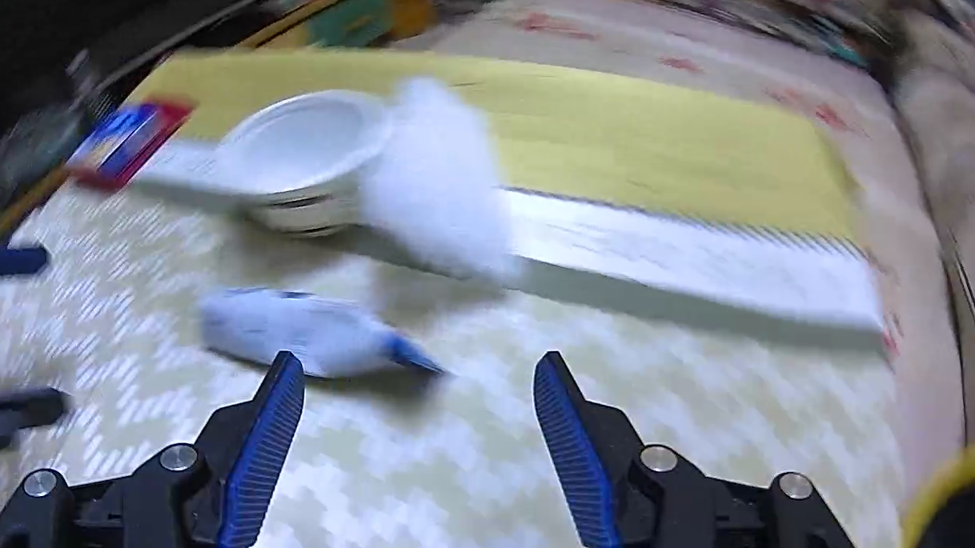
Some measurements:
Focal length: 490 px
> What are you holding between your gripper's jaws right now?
Nothing
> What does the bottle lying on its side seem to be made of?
It seems to be made of plastic.
> check: width of the item at pixel (x=302, y=334) < 2cm?
No
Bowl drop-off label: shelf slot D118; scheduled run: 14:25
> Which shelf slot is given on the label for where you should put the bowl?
The label gives shelf slot D118 for the bowl.
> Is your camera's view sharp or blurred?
Blurred, apparently by motion
